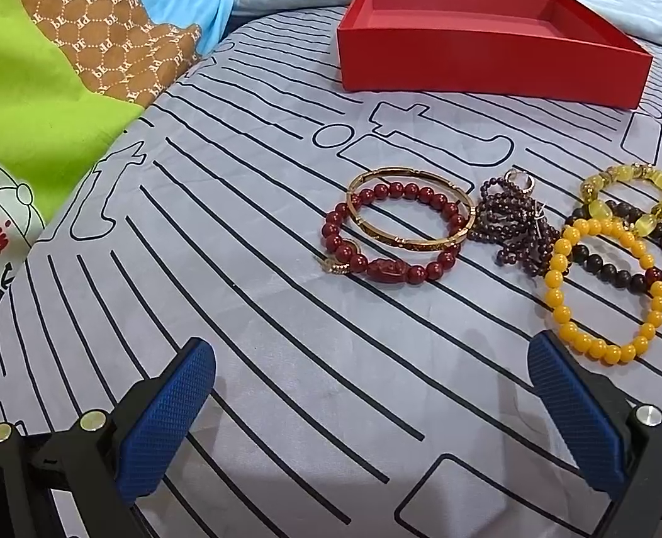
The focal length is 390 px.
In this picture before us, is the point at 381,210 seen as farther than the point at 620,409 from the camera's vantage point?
Yes

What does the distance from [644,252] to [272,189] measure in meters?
0.19

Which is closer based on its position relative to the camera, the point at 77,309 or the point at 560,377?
the point at 560,377

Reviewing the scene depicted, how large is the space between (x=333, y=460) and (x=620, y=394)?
89 mm

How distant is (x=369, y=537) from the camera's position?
10.0 cm

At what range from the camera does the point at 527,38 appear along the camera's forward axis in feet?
0.65

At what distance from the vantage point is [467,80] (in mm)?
236

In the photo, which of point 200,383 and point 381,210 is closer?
point 200,383

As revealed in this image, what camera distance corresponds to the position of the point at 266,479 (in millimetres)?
116

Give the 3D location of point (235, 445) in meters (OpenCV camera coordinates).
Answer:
(-0.035, 0.063, 0.124)

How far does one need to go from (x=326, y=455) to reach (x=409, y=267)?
8.1 cm

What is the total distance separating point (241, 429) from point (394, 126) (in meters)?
0.19

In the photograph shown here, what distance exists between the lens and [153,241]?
0.623 ft

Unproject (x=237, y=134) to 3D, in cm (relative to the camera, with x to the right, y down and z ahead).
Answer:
(-6.4, -8.8, 24.3)

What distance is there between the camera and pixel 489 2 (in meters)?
0.36

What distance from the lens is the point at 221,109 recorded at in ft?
0.88

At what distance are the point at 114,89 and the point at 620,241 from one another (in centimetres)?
42.1

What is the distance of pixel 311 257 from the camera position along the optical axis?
17.3 cm

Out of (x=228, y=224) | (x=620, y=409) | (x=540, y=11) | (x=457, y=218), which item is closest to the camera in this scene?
(x=620, y=409)

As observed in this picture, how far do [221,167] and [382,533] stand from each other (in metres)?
0.20

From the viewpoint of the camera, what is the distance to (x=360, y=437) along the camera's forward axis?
0.12m

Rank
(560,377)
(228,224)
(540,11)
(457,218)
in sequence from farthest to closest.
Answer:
(540,11) > (228,224) > (457,218) > (560,377)

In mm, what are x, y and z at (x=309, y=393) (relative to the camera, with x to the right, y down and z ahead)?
(-8, 45, 134)
